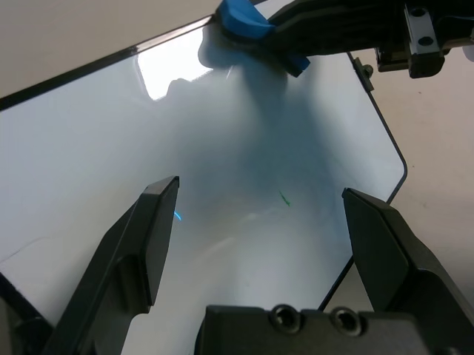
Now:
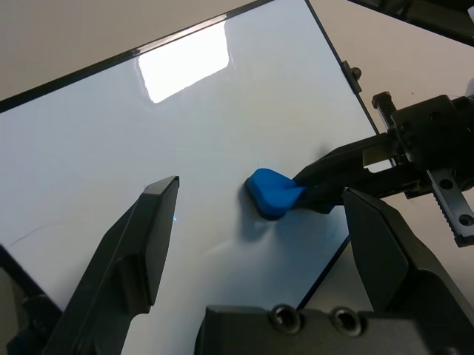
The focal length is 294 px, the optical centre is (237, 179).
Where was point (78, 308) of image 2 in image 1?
on the gripper
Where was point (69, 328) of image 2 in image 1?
on the gripper
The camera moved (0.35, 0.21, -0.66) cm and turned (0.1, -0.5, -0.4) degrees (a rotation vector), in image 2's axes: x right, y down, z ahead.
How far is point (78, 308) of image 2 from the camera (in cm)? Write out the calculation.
Match in image 1: it moves with the camera, so can't triangulate
Depth ≈ 6.3 cm
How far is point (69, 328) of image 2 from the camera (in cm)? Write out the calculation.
Match in image 1: it moves with the camera, so can't triangulate
Depth ≈ 6.0 cm
